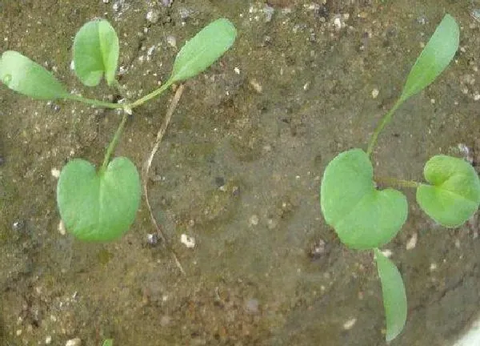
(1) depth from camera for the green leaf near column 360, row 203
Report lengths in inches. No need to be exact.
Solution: approx. 5 in
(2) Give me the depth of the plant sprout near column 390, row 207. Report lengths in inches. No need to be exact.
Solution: approx. 5 in
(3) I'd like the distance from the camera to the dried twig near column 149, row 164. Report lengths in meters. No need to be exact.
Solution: approx. 0.14 m
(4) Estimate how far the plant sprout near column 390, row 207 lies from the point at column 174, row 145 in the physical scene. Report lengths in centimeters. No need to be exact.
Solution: approx. 3 cm
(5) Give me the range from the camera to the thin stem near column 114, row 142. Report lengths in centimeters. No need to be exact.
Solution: approx. 13 cm
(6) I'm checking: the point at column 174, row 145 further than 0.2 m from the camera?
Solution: no
